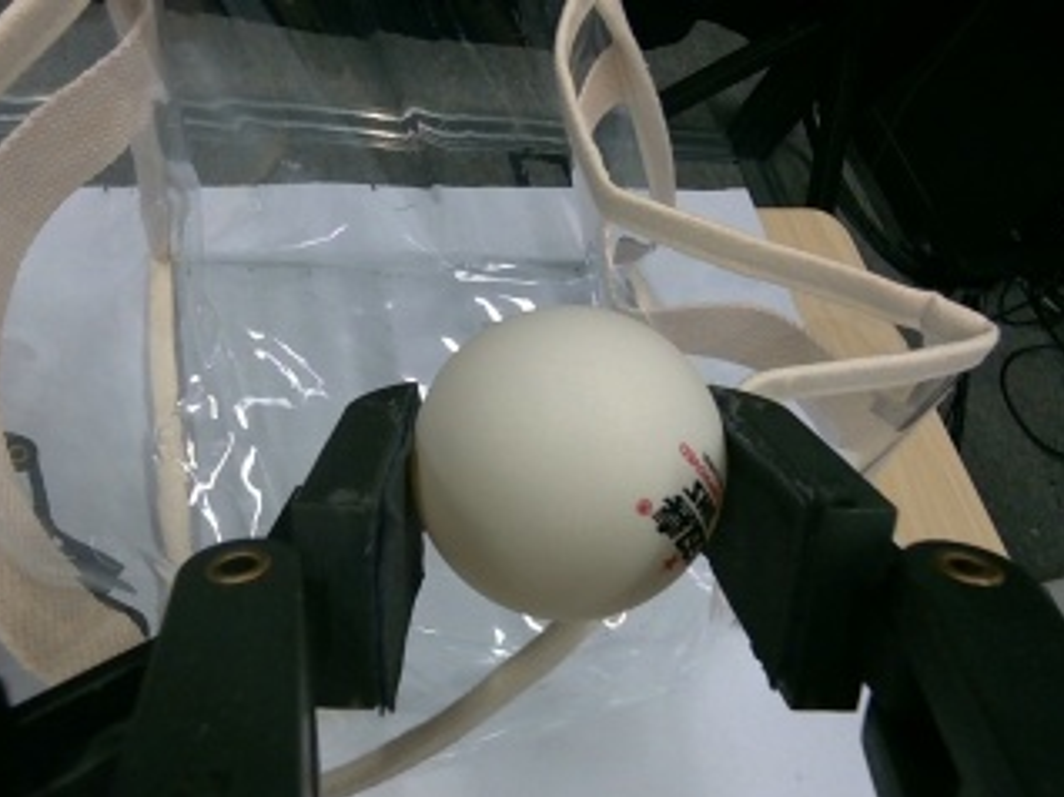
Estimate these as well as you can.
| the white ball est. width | 3.6cm |
